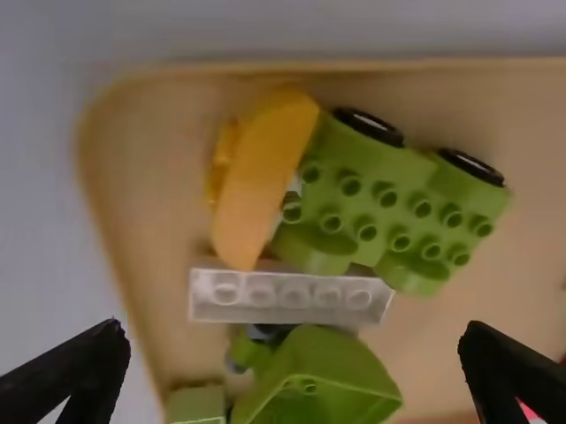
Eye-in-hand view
Query: I need the actual distance from the white brick at (287, 296) to the spot at (252, 399), not the on-screen one. In centimetres, please. Reply in plain English.
Result: The Euclidean distance from the white brick at (287, 296) to the spot at (252, 399) measures 5.0 centimeters.
Query: How far back from the lens is the white brick at (287, 296), in centimetres? Reply in plain English.
Result: The range from the camera to the white brick at (287, 296) is 16.3 centimeters.
Query: I want to know how far the spot at (551, 291) is from the camera. In centimetres, please. Reply in plain English.
Result: The camera sees the spot at (551, 291) at a depth of 21.3 centimeters.
Query: Farther one, the spot at (172, 139) or the spot at (252, 399)? Reply in plain English.
Result: Of the spot at (172, 139) and the spot at (252, 399), the one with the larger depth is the spot at (252, 399).
Query: What's the distance from my viewpoint to the spot at (45, 263), in centimetres? Reply in plain English.
Result: In this image, the depth of the spot at (45, 263) is roughly 15.4 centimeters.
